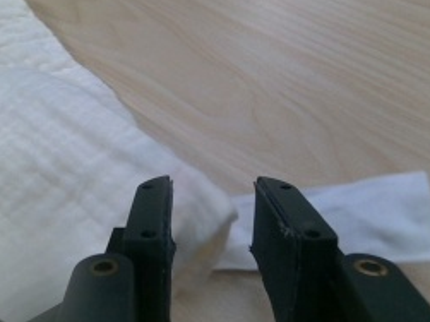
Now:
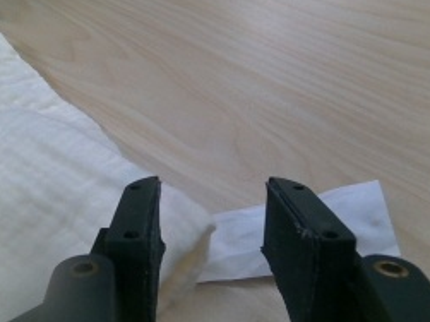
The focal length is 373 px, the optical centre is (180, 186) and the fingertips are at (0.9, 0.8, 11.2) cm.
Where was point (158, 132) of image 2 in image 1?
[171, 99]
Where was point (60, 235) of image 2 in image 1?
[68, 209]
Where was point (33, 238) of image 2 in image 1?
[38, 210]
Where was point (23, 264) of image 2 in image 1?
[25, 237]
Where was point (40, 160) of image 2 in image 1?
[49, 126]
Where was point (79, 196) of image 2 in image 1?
[90, 169]
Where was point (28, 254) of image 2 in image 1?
[31, 226]
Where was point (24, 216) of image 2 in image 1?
[29, 186]
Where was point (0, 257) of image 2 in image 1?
[1, 227]
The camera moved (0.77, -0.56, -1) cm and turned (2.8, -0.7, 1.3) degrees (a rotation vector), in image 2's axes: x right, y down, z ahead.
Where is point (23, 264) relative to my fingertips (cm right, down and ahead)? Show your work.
Same point in image 1: (25, 237)
Lens distortion: small, but the shift is too small to rely on once the turn is undone
Depth ≈ 11.8 cm
Right of the camera = (x - centre x) · depth / focal length = (23 - 180) · 11.8 / 373 = -5.0 cm
Down from the camera = (y - centre y) · depth / focal length = (264 - 186) · 11.8 / 373 = 2.5 cm
Offset = (right, down, depth) - fingertips = (-5.0, 2.5, 11.8) - (0.9, 0.8, 11.2) = (-5.9, 1.7, 0.6) cm
Between the fingers? no
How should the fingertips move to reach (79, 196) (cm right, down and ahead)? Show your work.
Same point in image 1: (90, 169)
Lens distortion: small
Without the rotation = (90, 169) rotated by (-2.8, 0.7, -1.3) degrees = (95, 189)
Shift in x = 95 - 79 = 16 px
Pixels from centre = 95 - 180 = -85 px
Depth = (focal length · move right - pixels from centre · move ahead) / shift = (373 · 0.77 - (-85) · (-1)) / 16 = (287.21 - 85) / 16 = 202.21 / 16 = 12.6 cm
Right of the camera = (x - centre x) · depth / focal length = (79 - 180) · 12.6 / 373 = -3.4 cm
Down from the camera = (y - centre y) · depth / focal length = (196 - 186) · 12.6 / 373 = 0.3 cm
Offset = (right, down, depth) - fingertips = (-3.4, 0.3, 12.6) - (0.9, 0.8, 11.2) = (-4.3, -0.5, 1.4) cm
Between the fingers? maybe
